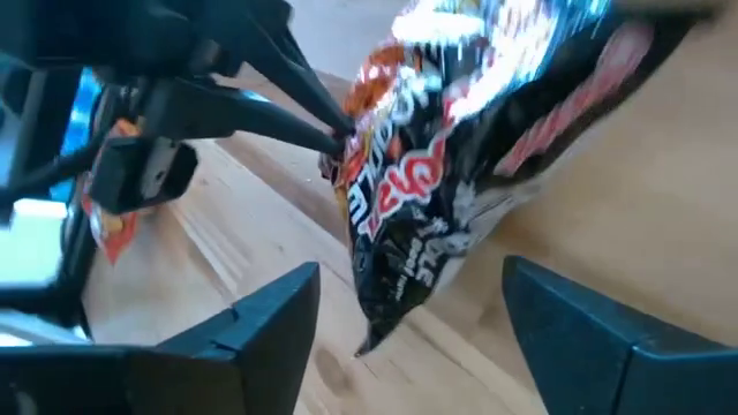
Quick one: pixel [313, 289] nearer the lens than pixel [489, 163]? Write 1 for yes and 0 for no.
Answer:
1
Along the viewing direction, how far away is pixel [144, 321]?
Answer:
Roughly 15.1 inches.
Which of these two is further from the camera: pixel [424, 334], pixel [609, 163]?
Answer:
Pixel [424, 334].
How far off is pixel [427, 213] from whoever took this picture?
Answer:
Around 5.1 inches.
